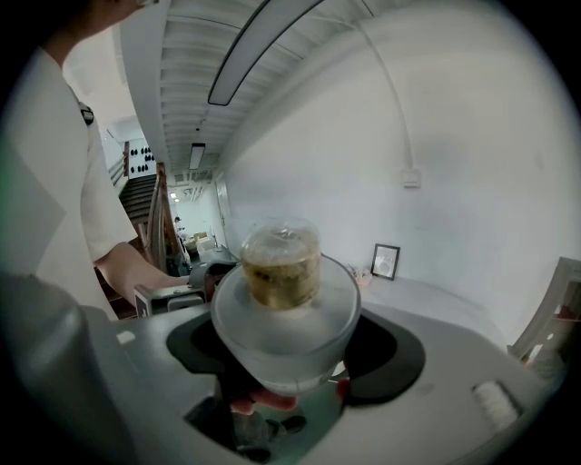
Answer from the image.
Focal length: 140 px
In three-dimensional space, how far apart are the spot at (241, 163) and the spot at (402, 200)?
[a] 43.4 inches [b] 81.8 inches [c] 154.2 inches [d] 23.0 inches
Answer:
[b]
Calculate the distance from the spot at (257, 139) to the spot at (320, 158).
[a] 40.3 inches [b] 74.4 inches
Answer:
[a]
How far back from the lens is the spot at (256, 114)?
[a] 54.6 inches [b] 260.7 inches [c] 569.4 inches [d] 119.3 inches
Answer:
[a]
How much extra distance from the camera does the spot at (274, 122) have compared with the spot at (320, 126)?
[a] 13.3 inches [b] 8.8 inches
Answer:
[a]
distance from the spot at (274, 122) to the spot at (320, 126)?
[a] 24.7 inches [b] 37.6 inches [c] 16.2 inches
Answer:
[a]
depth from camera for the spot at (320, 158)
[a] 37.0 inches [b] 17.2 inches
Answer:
[a]
